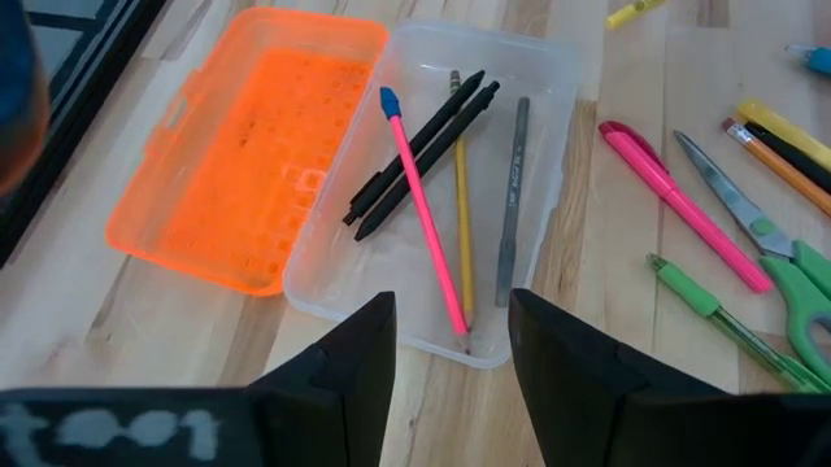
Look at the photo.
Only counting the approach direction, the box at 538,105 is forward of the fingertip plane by 218 millimeters.
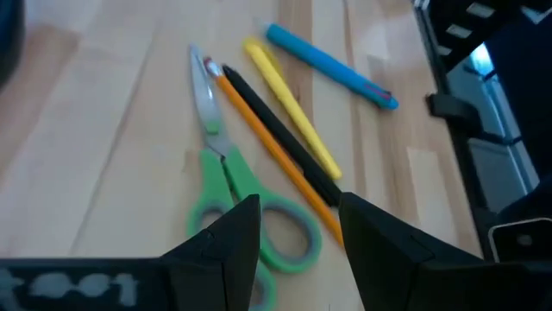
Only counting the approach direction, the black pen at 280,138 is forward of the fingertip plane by 97 millimeters.
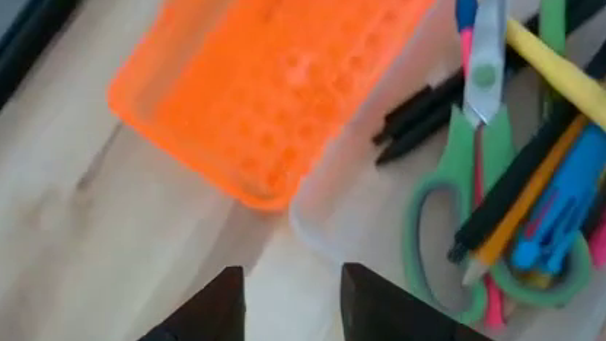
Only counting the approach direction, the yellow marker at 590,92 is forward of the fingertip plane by 103 millimeters.
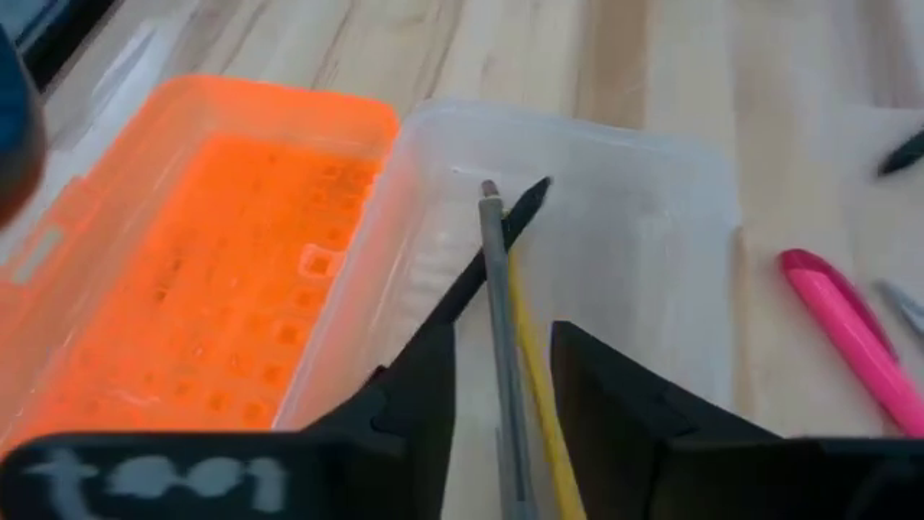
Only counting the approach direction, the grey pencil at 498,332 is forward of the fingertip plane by 70 millimeters.
